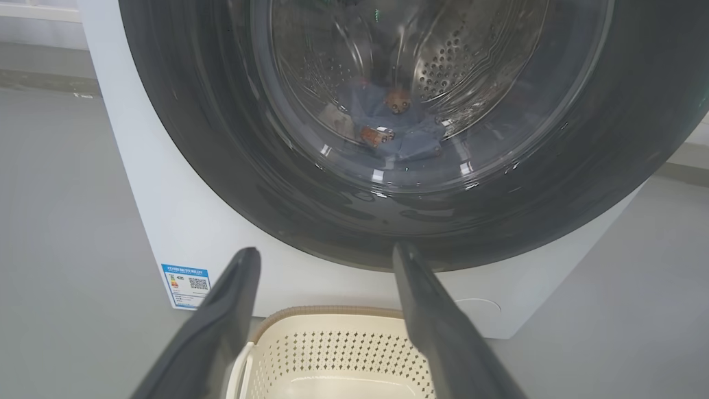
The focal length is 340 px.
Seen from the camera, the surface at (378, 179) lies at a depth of 13.8 inches.
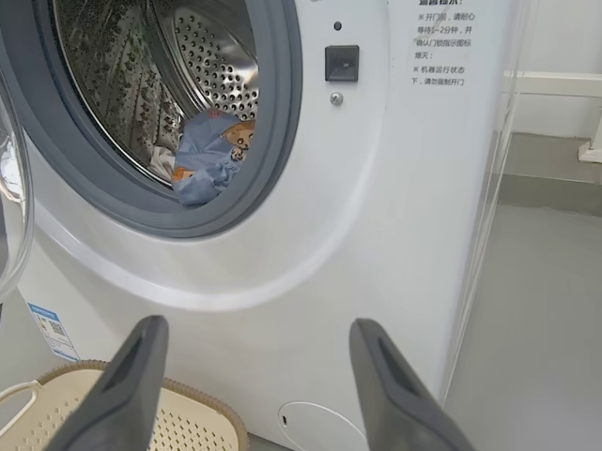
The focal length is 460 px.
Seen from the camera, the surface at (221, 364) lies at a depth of 18.9 inches.
